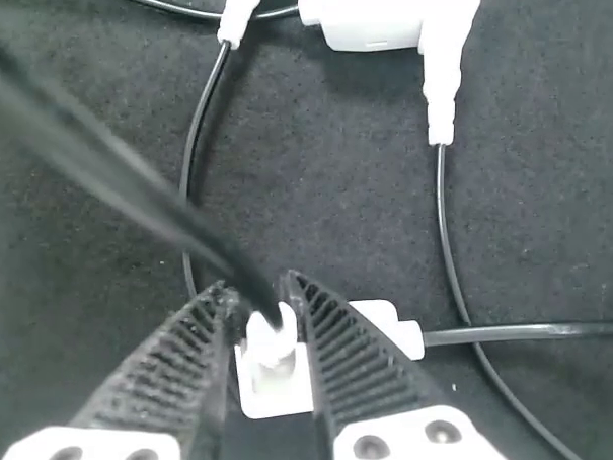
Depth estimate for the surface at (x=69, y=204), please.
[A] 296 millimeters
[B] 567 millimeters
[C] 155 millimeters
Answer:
C
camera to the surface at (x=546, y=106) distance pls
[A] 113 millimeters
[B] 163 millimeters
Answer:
B
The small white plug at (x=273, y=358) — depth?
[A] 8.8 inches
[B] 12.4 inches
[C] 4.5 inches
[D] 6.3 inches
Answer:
C
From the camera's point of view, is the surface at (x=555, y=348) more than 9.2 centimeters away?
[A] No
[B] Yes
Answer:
B
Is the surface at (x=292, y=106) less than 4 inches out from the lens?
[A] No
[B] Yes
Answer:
A
